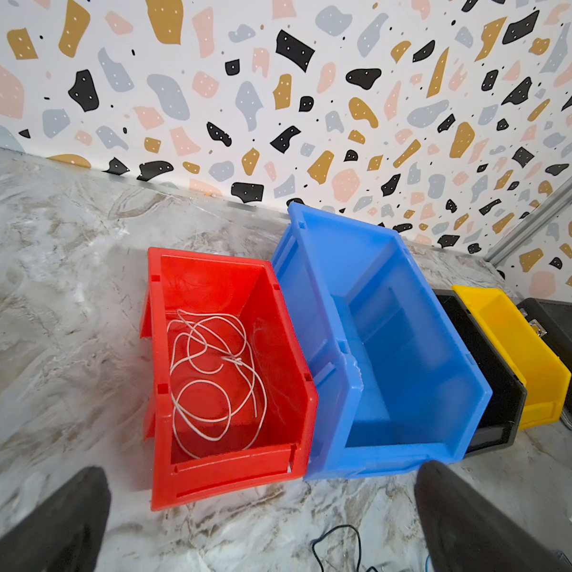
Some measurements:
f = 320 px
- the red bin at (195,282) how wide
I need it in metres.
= 0.117
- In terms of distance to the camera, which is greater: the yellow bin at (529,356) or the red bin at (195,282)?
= yellow bin
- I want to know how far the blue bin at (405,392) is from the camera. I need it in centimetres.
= 34.5
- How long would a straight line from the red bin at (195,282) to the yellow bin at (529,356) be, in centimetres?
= 47.0
